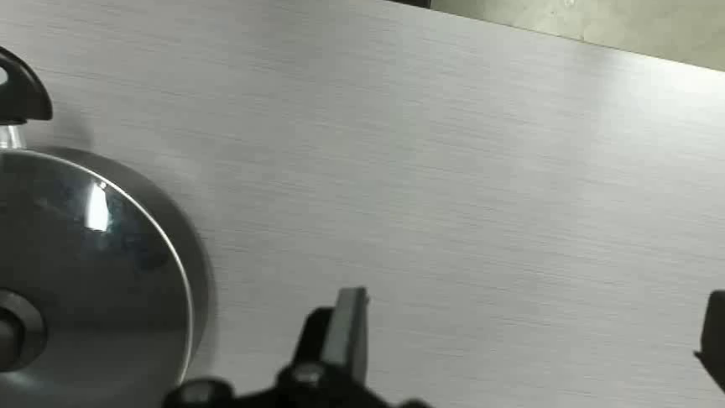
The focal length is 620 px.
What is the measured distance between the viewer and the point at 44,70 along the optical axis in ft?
1.79

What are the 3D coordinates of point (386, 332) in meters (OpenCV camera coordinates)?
(0.023, 0.124, 0.588)

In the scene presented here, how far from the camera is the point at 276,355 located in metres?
0.59

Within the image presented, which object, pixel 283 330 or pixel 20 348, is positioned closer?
pixel 20 348

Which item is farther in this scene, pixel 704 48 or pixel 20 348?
pixel 704 48

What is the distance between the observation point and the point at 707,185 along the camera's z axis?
1.884 ft

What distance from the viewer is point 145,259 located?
456 millimetres

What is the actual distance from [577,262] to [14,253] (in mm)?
469

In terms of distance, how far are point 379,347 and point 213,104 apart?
269 millimetres

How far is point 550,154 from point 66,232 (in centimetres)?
40.4

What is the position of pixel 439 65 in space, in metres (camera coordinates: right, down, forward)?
(0.069, -0.124, 0.553)

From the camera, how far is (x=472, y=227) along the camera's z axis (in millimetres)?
575

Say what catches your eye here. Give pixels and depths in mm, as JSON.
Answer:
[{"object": "lid", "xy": [73, 274], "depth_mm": 450}]

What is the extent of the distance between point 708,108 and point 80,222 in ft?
1.79

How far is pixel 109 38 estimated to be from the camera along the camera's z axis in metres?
0.54

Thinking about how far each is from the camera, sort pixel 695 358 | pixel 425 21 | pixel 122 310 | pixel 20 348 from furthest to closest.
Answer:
pixel 695 358
pixel 425 21
pixel 122 310
pixel 20 348

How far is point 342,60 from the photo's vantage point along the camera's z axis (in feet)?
1.81

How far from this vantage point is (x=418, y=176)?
0.57 meters
